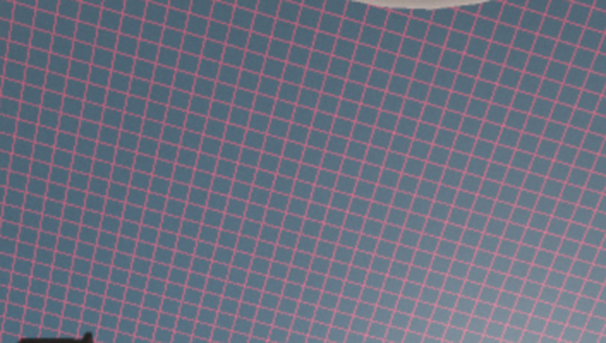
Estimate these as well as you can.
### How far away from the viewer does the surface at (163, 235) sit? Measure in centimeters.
46.3

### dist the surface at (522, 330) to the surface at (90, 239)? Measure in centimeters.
19.7

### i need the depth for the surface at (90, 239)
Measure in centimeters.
46.8

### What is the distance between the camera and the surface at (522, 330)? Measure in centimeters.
46.1

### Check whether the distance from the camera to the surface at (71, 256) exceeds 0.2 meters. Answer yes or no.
yes

